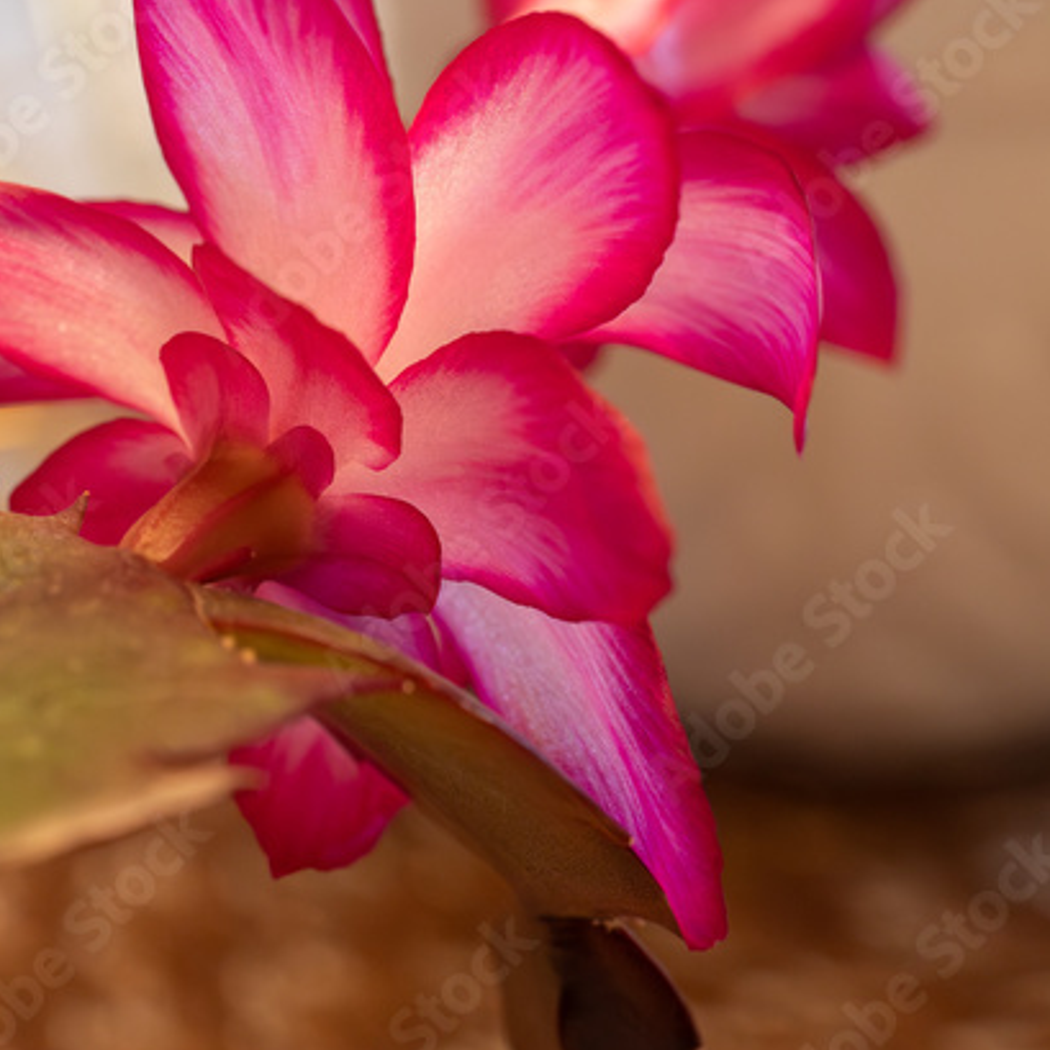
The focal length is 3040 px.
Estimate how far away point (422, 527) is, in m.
0.158
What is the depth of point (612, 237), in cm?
15.8
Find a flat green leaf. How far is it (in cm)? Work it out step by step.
Position in the image: (460, 766)
Opposite edges: (204, 591), (676, 925)
Span in pixels = sqrt((676 - 204)**2 + (925 - 591)**2) = 578 px
Actual span ~ 2.8 cm
Depth = focal length * actual span / span in pixels = 3040 * 2.8 / 578 = 14.7 cm
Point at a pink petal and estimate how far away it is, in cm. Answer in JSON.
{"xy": [268, 88], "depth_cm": 15.8}
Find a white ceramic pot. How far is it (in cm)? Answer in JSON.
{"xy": [999, 219], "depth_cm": 33.9}
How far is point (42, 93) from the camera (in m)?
0.453
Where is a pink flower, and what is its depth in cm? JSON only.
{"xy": [337, 329], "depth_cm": 15.7}
